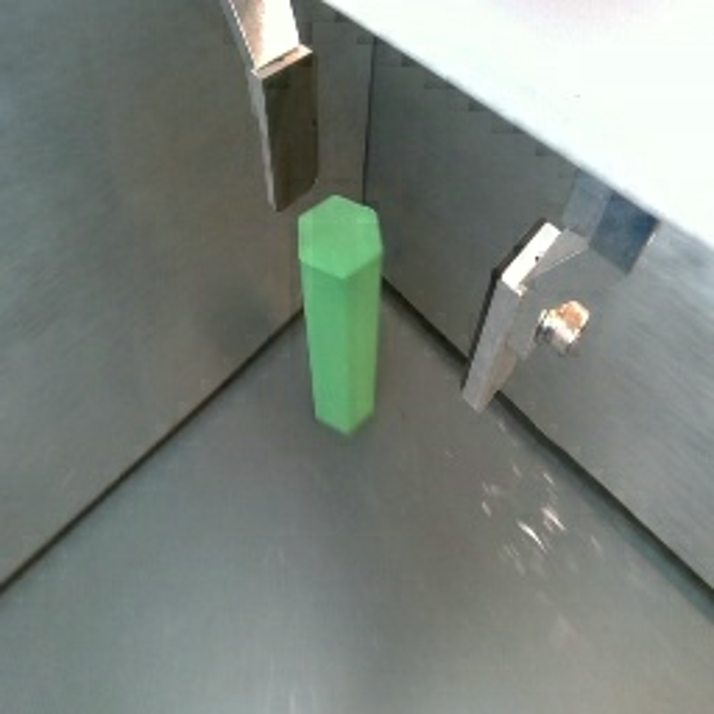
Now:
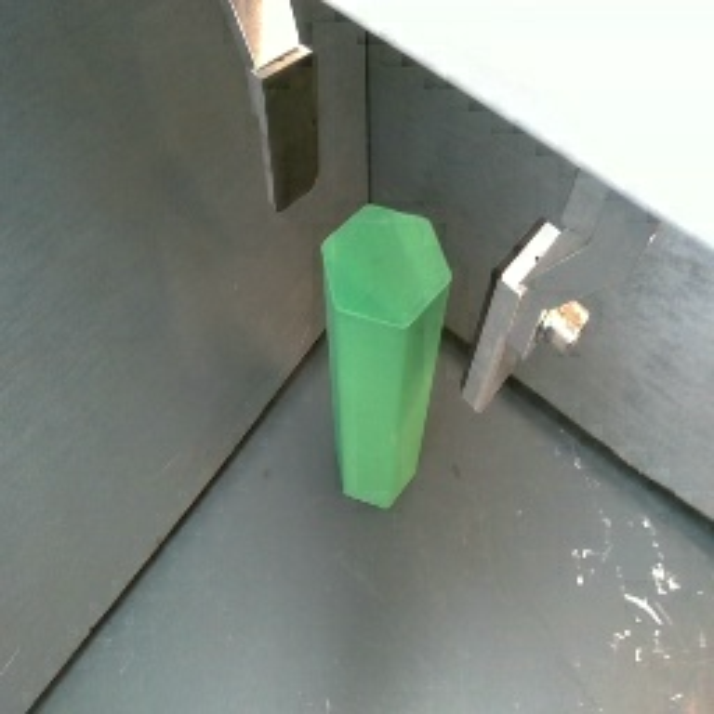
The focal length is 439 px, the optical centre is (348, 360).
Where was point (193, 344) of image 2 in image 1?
[212, 285]
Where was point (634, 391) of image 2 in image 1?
[546, 372]
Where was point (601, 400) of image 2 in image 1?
[521, 376]
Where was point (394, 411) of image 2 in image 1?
[343, 345]
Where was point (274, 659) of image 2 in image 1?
[248, 520]
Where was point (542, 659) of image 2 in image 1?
[445, 555]
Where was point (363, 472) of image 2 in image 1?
[327, 397]
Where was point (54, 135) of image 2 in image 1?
[127, 120]
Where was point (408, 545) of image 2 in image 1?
[358, 460]
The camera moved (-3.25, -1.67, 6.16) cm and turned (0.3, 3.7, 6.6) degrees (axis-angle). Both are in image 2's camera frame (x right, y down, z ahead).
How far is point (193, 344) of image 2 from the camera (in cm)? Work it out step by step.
Match in image 1: (212, 285)
Lens distortion: small, but non-square pixels can throw off triangulation
Depth ~ 19.9 cm
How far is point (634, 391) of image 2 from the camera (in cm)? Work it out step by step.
Match in image 1: (546, 372)
Lens distortion: small
Corrected for the turn = (546, 372) rotated by (-0.3, -3.7, -6.6) degrees = (513, 353)
Parallax in x = 513 - 634 = -121 px
Pixels from centre = 513 - 348 = 165 px
Depth = (focal length * move right - pixels from centre * move ahead) / parallax = (439 * (-3.25) - 165 * 6.16) / (-121) = (-1426.75 - 1016.4) / (-121) = -2443.15 / (-121) = 20.2 cm
